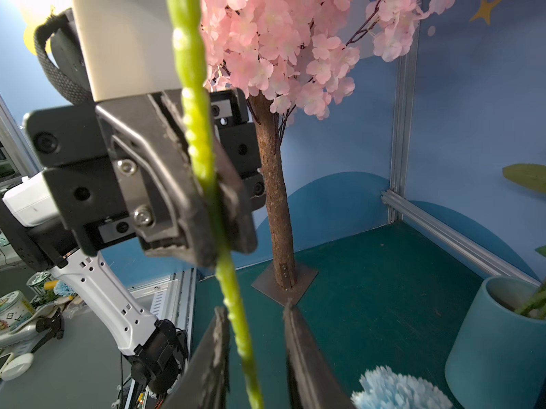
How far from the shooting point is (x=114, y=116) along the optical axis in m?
0.082

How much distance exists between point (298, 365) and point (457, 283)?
0.747 meters

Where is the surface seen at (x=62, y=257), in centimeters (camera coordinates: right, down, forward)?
(-34.1, 7.9, 34.3)

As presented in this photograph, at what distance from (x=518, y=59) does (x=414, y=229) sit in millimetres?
504

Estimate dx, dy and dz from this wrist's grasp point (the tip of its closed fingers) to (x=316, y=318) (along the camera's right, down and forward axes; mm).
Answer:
(114, 218, 501)

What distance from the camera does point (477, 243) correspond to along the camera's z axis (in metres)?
0.634

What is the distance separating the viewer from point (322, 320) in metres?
0.591

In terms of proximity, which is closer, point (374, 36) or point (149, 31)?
point (149, 31)

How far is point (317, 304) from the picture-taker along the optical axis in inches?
24.90

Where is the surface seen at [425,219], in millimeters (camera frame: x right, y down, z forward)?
(457, 41, 748)

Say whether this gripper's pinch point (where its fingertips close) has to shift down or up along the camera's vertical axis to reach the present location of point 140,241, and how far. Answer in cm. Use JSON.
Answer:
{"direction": "up", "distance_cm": 3.0}

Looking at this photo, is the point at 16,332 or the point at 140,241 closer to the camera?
the point at 140,241

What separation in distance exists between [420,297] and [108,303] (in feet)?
2.302

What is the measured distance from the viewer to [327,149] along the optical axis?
736 mm

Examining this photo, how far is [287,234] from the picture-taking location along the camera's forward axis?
59.2 centimetres

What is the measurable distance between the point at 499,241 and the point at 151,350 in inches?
31.04

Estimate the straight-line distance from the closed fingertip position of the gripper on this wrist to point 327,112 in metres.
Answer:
0.373

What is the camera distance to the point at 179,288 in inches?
28.68

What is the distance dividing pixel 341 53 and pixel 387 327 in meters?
0.543

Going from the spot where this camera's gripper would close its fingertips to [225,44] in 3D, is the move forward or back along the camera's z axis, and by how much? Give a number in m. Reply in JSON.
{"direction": "forward", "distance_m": 0.187}

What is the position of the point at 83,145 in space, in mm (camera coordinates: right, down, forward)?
(-84, -24, 92)

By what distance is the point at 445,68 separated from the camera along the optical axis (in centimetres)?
59.5

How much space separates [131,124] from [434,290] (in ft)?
2.467

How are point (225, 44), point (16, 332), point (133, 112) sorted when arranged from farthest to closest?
point (16, 332) → point (225, 44) → point (133, 112)

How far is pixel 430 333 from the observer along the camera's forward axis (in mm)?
544

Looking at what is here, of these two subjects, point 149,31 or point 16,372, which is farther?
point 16,372

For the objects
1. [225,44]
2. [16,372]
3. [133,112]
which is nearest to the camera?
[133,112]
